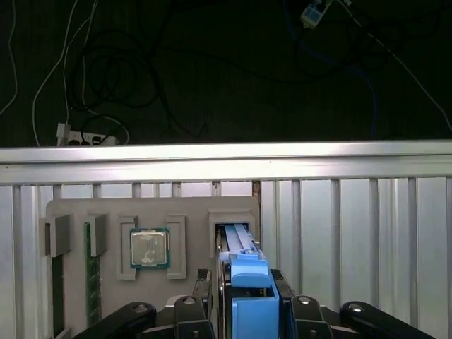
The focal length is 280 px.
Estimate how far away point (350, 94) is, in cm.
112.9
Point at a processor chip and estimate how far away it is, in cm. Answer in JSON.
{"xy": [150, 253], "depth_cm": 25.8}
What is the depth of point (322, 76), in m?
1.125
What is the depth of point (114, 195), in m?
0.276
